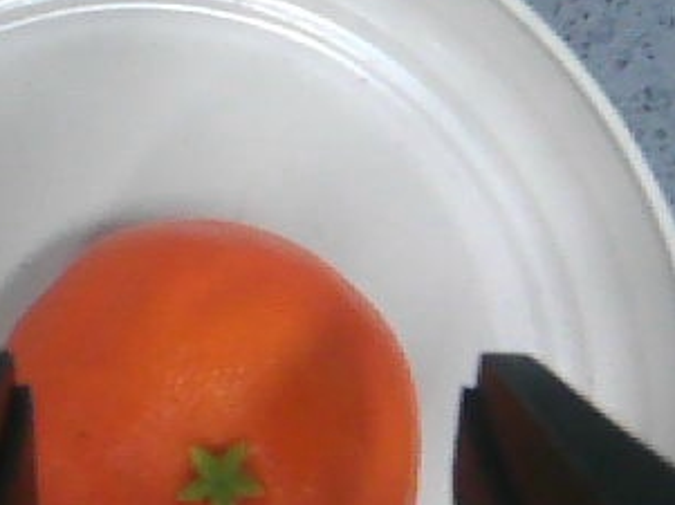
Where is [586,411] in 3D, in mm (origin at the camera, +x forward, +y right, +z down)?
(105, 23, 14)

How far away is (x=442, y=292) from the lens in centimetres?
23.2

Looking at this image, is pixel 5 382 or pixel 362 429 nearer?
pixel 5 382

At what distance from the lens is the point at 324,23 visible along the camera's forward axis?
0.732 ft

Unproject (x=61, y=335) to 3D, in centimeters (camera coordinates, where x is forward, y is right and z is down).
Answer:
(15.8, -4.0, 1.2)

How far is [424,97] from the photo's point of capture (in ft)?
0.747

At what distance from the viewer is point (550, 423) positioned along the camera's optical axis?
0.335ft

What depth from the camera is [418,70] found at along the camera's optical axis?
0.226 metres

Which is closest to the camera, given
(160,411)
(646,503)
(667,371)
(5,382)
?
(646,503)

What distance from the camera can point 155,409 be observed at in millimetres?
153

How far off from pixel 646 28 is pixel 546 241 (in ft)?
0.211

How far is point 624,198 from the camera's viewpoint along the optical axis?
218 millimetres

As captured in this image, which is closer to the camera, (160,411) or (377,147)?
(160,411)

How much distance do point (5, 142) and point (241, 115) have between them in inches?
1.88

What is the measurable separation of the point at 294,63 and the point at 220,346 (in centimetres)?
8.7

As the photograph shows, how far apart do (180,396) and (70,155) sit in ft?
0.256

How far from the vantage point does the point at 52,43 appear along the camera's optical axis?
21.3 centimetres

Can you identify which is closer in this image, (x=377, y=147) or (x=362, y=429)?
(x=362, y=429)

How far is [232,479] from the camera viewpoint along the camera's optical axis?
0.153m

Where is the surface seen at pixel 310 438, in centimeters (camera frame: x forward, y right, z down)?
(15.9, -0.4, 2.6)

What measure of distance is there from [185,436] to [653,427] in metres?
0.101

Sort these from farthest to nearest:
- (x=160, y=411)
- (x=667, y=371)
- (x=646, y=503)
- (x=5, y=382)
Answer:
(x=667, y=371)
(x=160, y=411)
(x=5, y=382)
(x=646, y=503)
